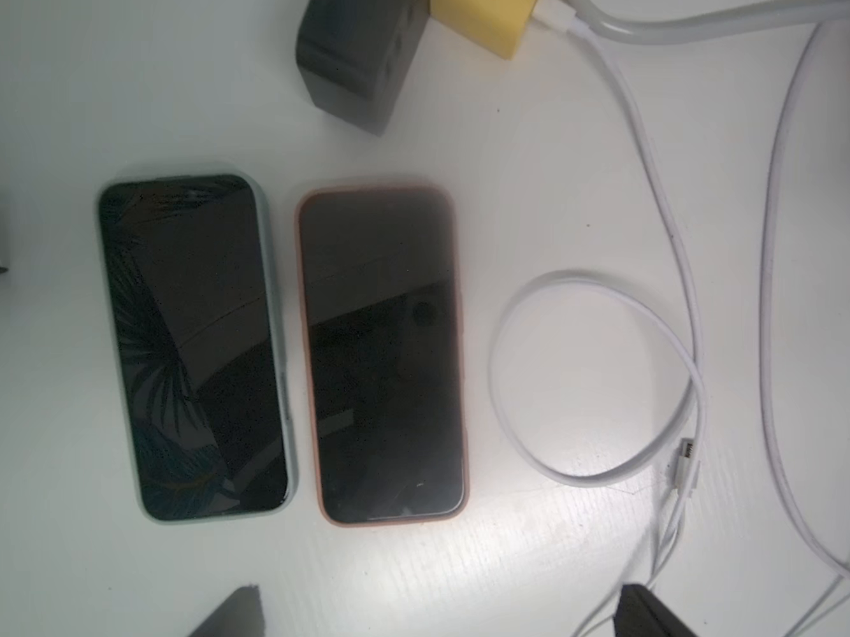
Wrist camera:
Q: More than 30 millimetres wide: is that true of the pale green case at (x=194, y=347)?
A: Yep.
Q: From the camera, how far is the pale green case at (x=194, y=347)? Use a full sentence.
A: In this image, the depth of the pale green case at (x=194, y=347) is roughly 195 millimetres.
